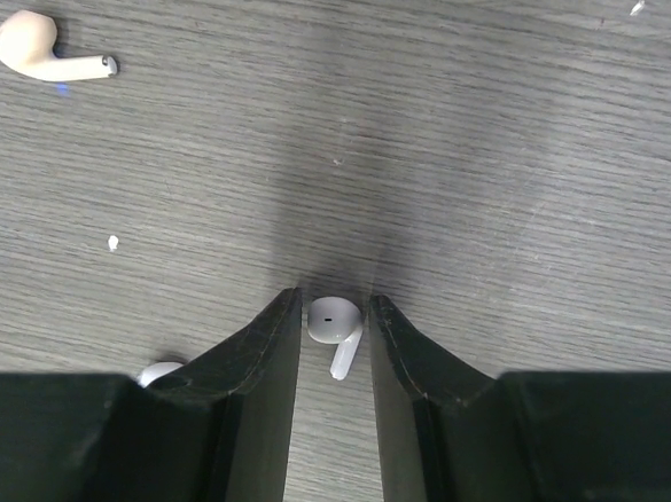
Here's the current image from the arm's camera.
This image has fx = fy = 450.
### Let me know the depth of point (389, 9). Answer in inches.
That's 4.9 in.

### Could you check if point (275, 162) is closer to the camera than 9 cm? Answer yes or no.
No.

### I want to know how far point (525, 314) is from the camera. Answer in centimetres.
It's roughly 14.7 cm from the lens.

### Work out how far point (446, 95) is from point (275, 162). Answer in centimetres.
The distance is about 5.5 cm.

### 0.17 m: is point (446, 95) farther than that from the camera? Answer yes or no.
No.

